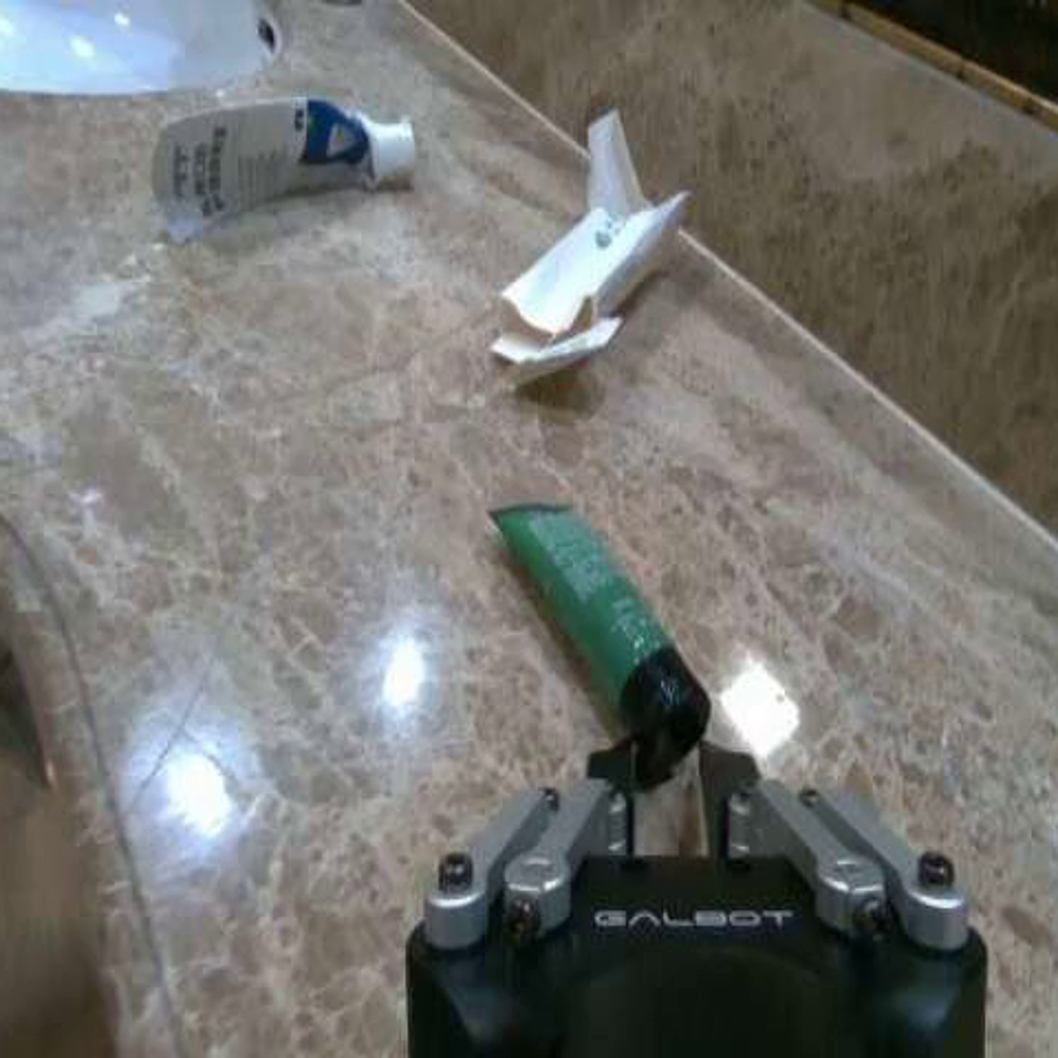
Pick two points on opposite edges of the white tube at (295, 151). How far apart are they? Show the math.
Physical size ≈ 14.6 cm
Opposite edges: (154, 182), (410, 126)
Size in the image = √((410 − 154)² + (182 − 126)²) = 262 px
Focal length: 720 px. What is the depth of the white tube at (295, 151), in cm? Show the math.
Depth = focal length × physical size / size in the image = 720 × 14.6 / 262 = 40.1 cm
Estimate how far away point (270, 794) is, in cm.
19.9
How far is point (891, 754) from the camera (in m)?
0.252
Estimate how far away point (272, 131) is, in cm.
38.0
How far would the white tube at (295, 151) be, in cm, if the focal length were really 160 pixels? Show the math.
Depth = focal length × physical size / size in the image = 160 × 14.6 / 262 = 8.9 cm
